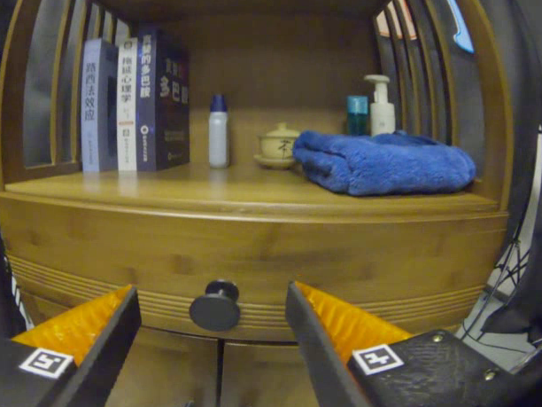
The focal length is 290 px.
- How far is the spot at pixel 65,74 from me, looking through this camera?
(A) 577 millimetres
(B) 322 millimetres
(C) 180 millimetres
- B
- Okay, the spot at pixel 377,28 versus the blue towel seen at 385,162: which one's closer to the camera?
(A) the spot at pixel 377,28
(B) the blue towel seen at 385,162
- B
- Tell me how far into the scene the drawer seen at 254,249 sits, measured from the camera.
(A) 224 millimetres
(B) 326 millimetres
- A
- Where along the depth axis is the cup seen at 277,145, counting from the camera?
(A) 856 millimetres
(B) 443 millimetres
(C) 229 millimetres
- B
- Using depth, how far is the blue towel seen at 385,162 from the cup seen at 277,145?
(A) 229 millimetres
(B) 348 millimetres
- A
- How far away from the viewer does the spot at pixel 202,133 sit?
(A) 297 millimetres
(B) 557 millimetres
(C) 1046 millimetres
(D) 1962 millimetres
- B
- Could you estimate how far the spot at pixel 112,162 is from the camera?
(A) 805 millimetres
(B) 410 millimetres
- B
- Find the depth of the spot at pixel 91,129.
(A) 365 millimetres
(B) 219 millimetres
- A
